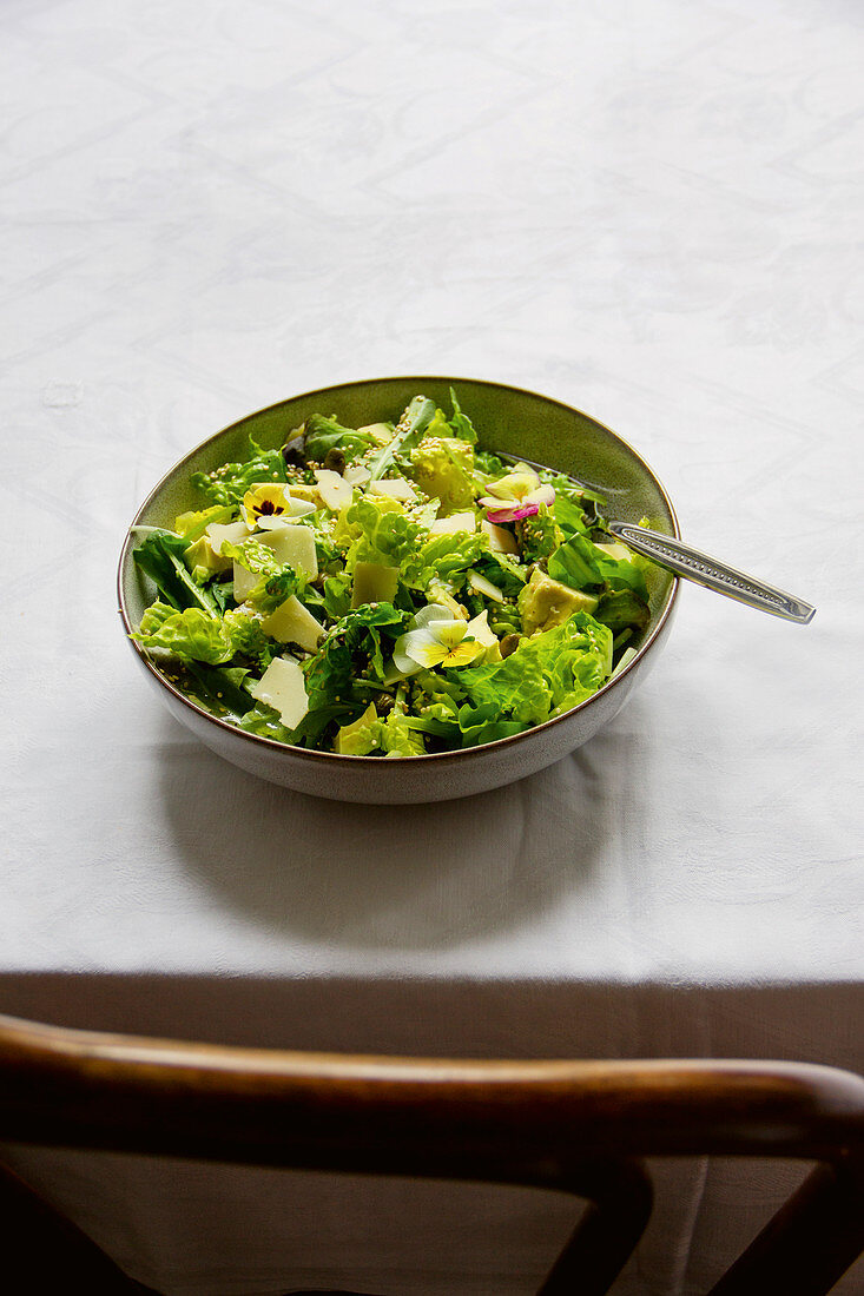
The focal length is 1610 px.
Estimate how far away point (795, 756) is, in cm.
73.8
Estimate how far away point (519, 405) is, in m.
0.839
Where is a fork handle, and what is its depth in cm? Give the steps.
Location: (712, 572)
Edge pixels: (608, 526), (811, 619)
Apparent span = √((811 − 608)² + (619 − 526)²) = 223 px
Real span ≈ 9.9 cm
Distance from the camera = focal length × real span / apparent span = 1610 × 9.9 / 223 = 71.5 cm
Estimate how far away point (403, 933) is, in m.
0.672
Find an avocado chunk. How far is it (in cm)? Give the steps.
Location: (551, 603)
Edge pixels: (519, 607), (595, 597)
Apparent span = √((595 − 519)² + (607 − 597)²) = 77 px
Real span ≈ 3.5 cm
Distance from the camera = focal length × real span / apparent span = 1610 × 3.5 / 77 = 73.2 cm
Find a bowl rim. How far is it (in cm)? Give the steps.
Location: (428, 754)
Edge pixels: (120, 619), (678, 536)
Apparent span = √((678 − 120)² + (619 − 536)²) = 564 px
Real span ≈ 23.1 cm
Distance from the camera = focal length × real span / apparent span = 1610 × 23.1 / 564 = 65.9 cm
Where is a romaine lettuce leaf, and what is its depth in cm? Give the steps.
Location: (541, 674)
Edge pixels: (460, 712), (611, 640)
Apparent span = √((611 − 460)² + (712 − 640)²) = 167 px
Real span ≈ 7.2 cm
Distance from the camera = focal length × real span / apparent span = 1610 × 7.2 / 167 = 69.4 cm
